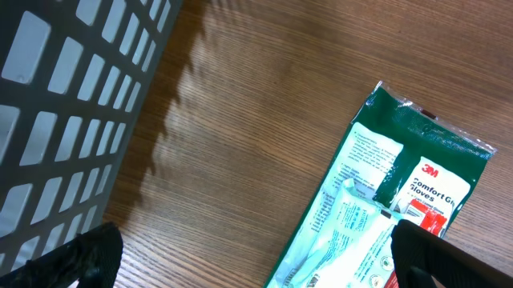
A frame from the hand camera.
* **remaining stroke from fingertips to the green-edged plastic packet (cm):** 15.0
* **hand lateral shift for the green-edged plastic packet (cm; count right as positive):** 15.1
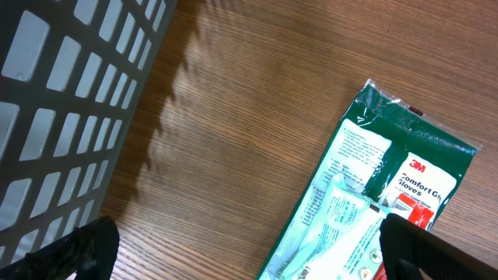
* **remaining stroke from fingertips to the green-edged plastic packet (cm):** 14.9
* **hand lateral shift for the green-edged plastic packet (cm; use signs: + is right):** 14.9
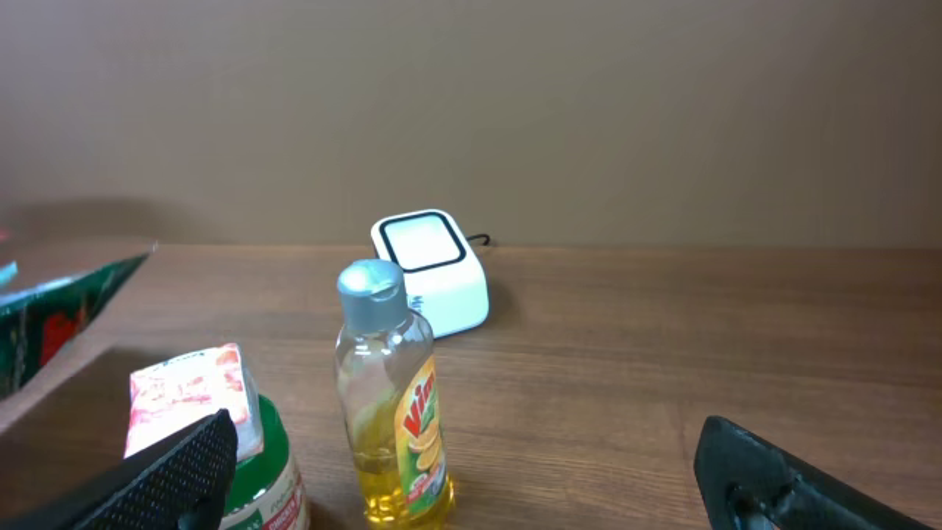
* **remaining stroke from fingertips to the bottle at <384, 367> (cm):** 11.4
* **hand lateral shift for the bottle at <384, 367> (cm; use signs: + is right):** -3.9
